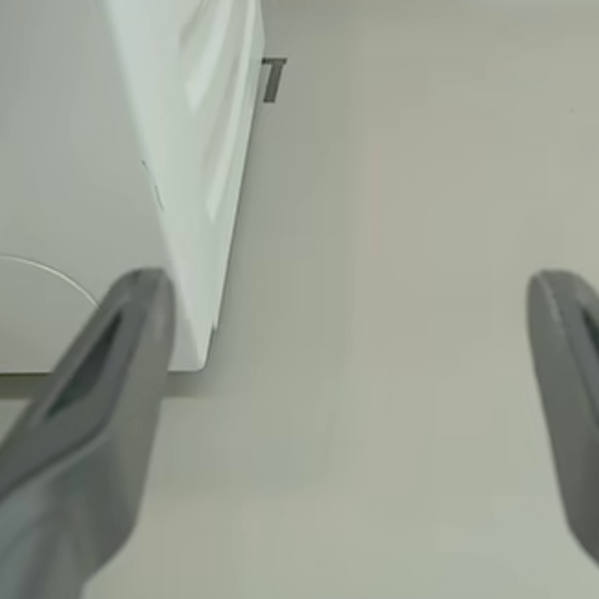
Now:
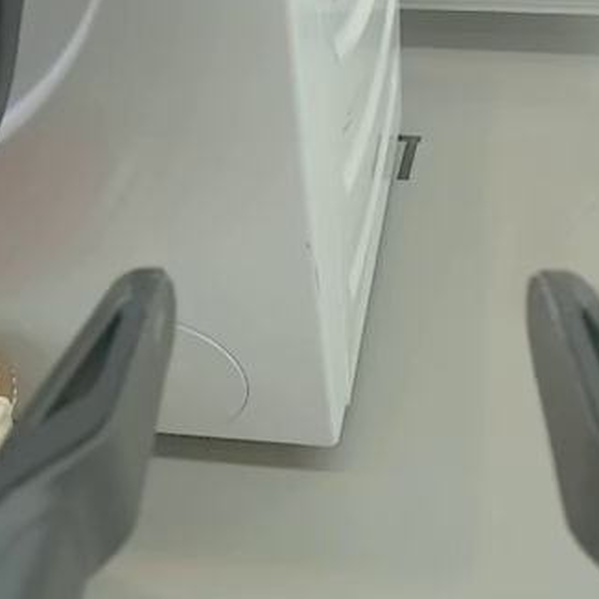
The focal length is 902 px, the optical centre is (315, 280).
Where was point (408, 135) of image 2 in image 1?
[272, 57]
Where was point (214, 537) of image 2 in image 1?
hidden
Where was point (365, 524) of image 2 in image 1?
[237, 446]
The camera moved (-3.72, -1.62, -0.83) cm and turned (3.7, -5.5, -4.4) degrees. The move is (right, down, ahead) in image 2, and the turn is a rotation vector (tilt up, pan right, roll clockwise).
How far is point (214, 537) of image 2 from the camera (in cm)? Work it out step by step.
Match in image 1: hidden, so can't triangulate
Depth: about 59.6 cm
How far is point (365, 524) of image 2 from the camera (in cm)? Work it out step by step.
Match in image 1: (237, 446)
Lens distortion: small
Without the rotation = (237, 446) rotated by (-3.7, 5.5, 4.4) degrees = (308, 503)
Shift in x = 308 - 365 = -57 px
Pixels from centre = 308 - 315 = -7 px
Depth = (focal length * move right - pixels from centre * move ahead) / shift = (902 * (-3.72) - (-7) * (-0.83)) / (-57) = (-3355.44 - 5.81) / (-57) = -3361.25 / (-57) = 59.0 cm
